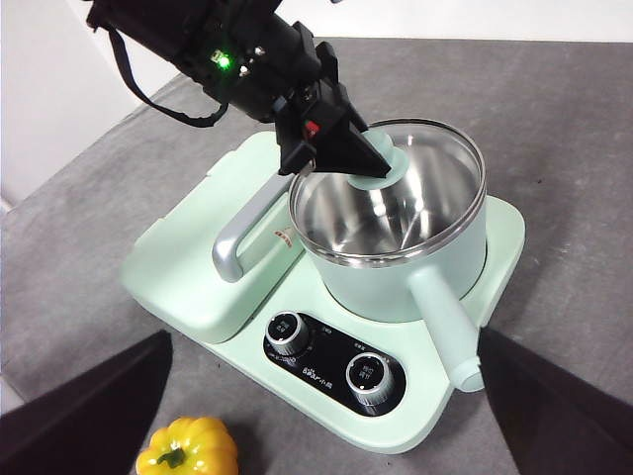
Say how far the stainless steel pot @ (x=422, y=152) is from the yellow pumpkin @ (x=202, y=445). 30.0 cm.
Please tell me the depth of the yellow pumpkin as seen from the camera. 35.7 cm.
